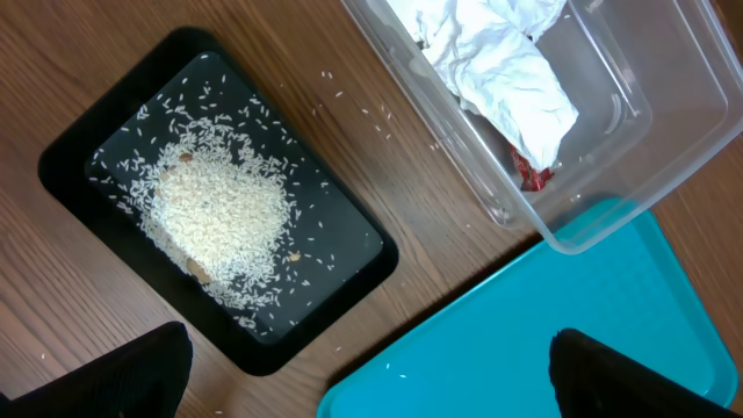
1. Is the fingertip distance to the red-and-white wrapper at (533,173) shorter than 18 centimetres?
no
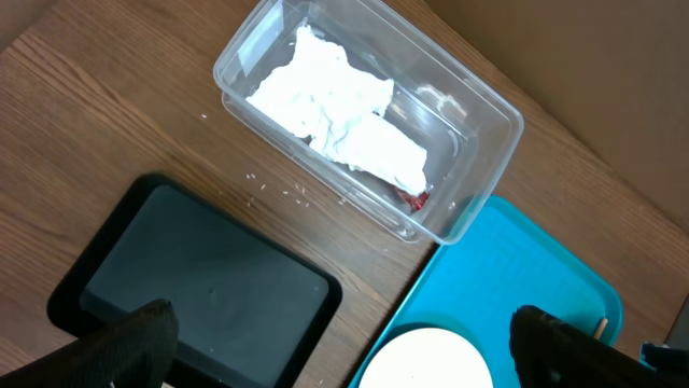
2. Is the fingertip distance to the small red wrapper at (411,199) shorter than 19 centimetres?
no
